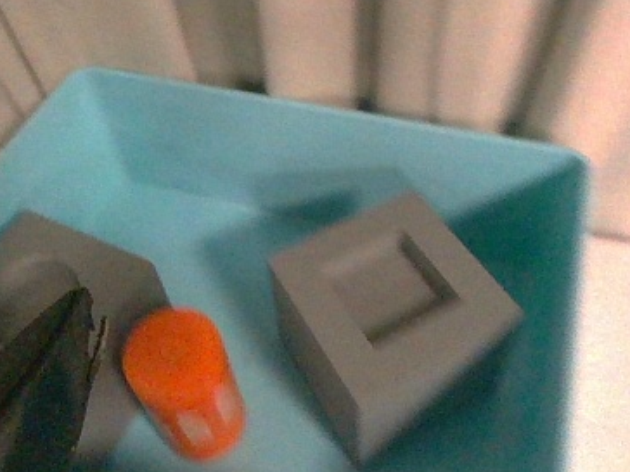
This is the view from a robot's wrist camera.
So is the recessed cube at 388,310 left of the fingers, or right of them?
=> right
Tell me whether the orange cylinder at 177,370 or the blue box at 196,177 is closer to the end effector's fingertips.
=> the orange cylinder
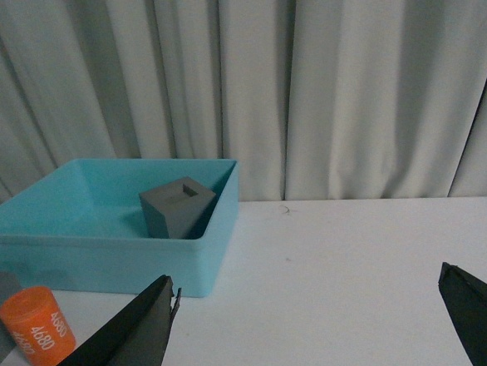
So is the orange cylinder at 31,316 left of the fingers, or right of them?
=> left
